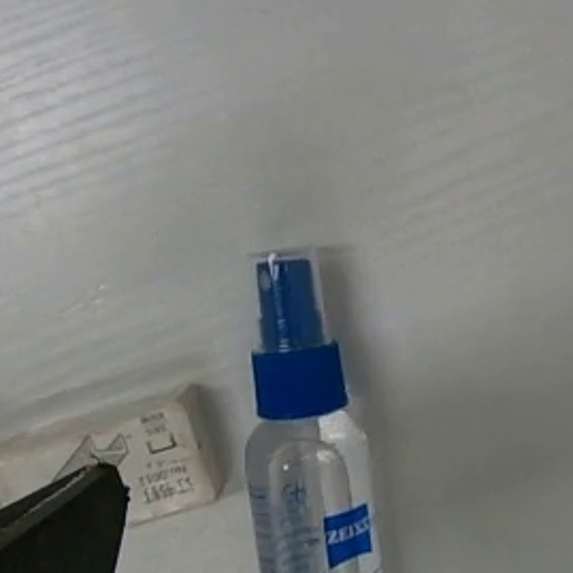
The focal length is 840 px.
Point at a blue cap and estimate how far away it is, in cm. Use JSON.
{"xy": [299, 373], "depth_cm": 20.2}
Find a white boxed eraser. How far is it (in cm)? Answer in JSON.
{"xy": [156, 446], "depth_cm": 21.2}
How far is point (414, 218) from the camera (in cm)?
21.8
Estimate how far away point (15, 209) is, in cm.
21.5
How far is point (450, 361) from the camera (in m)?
0.225
